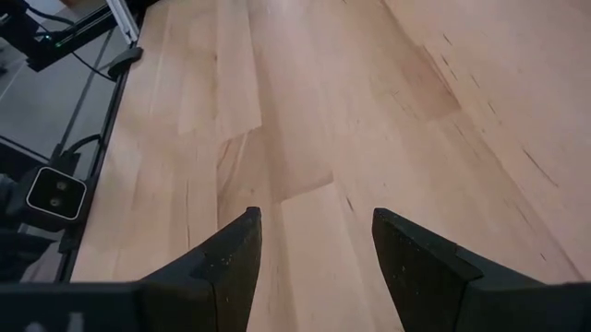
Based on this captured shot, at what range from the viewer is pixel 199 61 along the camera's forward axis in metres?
0.362

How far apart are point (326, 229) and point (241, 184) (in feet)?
0.264

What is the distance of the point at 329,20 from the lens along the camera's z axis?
300 mm

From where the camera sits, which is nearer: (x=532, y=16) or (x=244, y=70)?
(x=532, y=16)

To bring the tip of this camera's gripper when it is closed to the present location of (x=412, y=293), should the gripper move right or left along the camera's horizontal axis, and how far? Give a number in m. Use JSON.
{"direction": "right", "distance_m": 0.021}

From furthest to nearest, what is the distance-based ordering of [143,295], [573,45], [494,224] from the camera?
[573,45]
[494,224]
[143,295]

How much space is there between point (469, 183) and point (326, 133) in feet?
0.332

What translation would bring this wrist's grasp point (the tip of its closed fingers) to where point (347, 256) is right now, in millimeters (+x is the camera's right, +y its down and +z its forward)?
(21, 34, 65)

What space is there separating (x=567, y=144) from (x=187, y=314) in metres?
0.200

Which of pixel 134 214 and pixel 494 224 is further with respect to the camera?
pixel 134 214

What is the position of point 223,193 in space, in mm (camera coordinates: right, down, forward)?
(-56, 21, 237)

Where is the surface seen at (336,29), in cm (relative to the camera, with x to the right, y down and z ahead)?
(4.1, -13.1, 28.7)

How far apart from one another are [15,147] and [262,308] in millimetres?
2544

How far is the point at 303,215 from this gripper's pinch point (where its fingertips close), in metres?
0.091

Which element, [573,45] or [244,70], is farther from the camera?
[244,70]

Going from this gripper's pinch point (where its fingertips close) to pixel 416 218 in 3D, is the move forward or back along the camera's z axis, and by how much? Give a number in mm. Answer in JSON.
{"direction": "forward", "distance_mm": 61}

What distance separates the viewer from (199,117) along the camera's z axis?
301 mm

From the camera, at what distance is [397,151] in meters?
0.196

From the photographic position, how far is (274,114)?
10.23 inches

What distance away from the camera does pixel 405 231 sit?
8.4 centimetres

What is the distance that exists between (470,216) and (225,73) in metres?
0.267

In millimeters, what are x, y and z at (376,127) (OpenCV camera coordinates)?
(58, -28, 212)

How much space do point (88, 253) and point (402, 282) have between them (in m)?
0.280

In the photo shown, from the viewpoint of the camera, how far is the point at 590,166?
0.492 feet

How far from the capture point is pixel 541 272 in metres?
0.136

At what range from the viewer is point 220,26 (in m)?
0.388

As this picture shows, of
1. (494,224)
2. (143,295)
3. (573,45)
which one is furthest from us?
(573,45)
